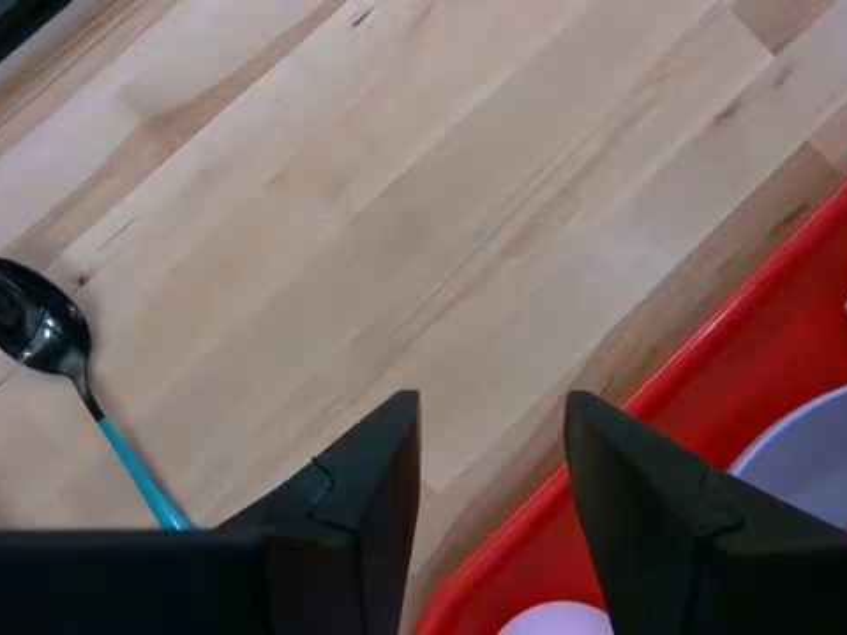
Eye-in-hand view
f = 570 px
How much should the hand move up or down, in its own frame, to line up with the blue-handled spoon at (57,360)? It's 0.058 metres down in the gripper's frame.
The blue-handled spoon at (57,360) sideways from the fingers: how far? It comes to 0.204 metres to the left.
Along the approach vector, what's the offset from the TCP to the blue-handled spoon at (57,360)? About 0.159 metres, forward only.
